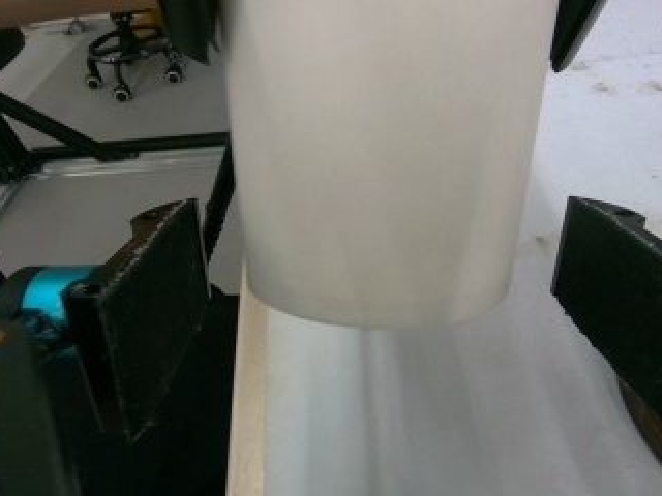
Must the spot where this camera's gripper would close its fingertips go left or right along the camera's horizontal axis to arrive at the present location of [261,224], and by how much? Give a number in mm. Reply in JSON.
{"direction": "left", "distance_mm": 26}

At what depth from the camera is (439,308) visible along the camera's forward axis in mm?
82

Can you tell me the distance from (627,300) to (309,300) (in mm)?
59

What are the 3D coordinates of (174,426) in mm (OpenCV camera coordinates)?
(-109, 125, 317)

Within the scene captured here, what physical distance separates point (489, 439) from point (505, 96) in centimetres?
13.6

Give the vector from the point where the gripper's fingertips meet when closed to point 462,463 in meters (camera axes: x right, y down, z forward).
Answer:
(0.035, 0.071, 0.047)

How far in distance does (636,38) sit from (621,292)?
40.4 centimetres

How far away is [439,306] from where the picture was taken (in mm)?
81

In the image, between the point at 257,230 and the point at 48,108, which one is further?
the point at 48,108

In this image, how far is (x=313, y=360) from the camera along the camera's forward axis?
0.640 ft

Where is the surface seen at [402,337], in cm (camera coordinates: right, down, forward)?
(3.2, 4.0, 19.8)

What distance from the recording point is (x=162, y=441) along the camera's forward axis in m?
0.312

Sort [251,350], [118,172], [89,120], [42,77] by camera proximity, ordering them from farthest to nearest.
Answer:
[42,77], [89,120], [118,172], [251,350]

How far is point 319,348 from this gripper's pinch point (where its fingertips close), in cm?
9.6

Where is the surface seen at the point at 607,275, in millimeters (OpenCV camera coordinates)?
(55, 6, 87)

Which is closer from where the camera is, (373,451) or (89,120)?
(373,451)

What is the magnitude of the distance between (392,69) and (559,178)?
22.8 cm

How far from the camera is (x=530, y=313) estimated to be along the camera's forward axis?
0.198 m

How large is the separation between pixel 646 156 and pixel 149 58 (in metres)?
2.175

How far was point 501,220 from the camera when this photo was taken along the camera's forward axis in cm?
8.1

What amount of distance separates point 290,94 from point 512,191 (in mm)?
43

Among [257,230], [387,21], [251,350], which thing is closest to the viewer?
[387,21]

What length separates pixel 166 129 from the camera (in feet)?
5.187

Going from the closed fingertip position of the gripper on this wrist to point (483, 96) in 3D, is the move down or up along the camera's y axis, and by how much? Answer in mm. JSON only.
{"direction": "up", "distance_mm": 31}

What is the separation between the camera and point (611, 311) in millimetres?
86

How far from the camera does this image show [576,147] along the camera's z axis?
0.909 feet

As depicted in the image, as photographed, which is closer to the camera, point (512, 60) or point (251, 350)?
point (512, 60)
